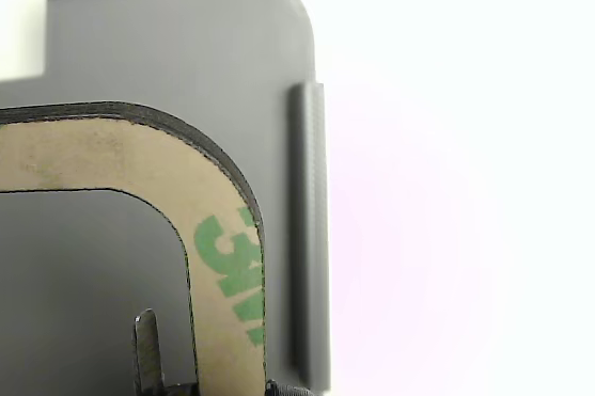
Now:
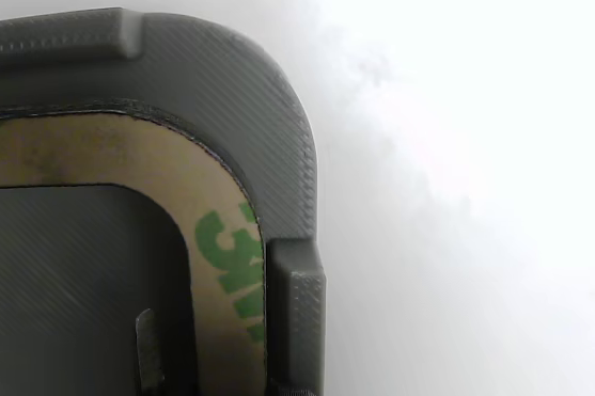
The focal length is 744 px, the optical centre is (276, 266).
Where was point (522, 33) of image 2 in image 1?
out of view
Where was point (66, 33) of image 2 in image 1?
out of view
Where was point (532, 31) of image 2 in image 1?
out of view
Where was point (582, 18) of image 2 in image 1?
out of view
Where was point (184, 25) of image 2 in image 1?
out of view
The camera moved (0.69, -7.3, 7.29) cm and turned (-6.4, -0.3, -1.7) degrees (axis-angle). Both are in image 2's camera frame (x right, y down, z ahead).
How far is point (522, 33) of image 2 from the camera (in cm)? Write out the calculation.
In image 1: out of view, so can't triangulate
Depth by eye: about 18.3 cm
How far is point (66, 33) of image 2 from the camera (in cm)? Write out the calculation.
In image 1: out of view, so can't triangulate
Depth by eye: about 11.1 cm
